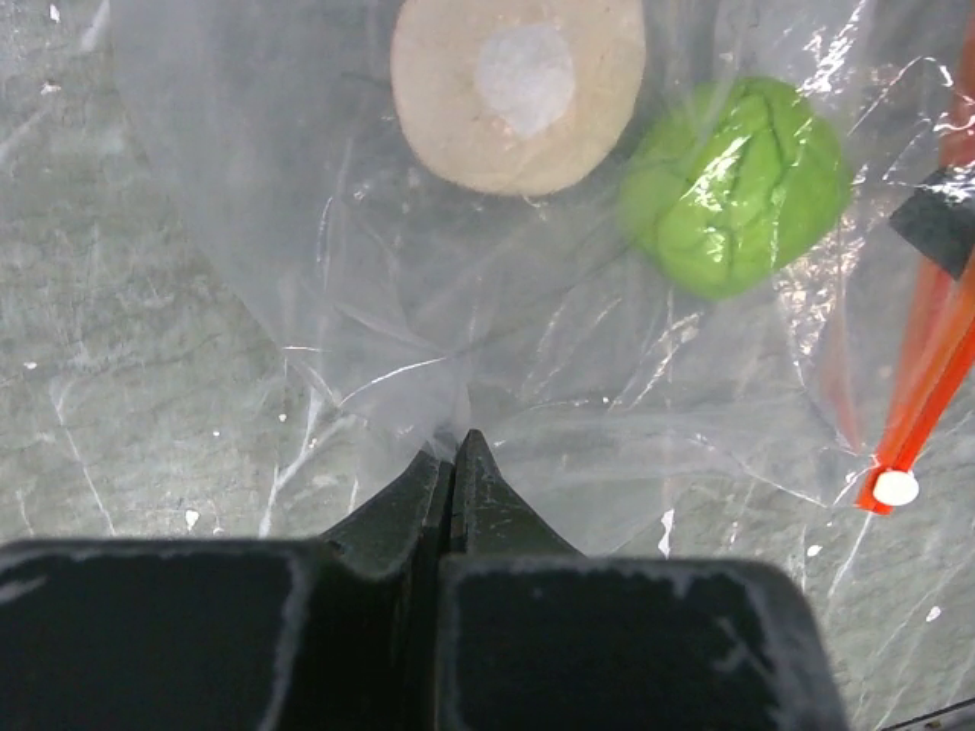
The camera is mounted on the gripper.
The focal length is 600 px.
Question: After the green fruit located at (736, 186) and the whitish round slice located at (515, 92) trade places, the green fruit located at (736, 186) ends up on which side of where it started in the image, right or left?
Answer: left

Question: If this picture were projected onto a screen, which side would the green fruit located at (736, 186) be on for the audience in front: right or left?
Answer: right

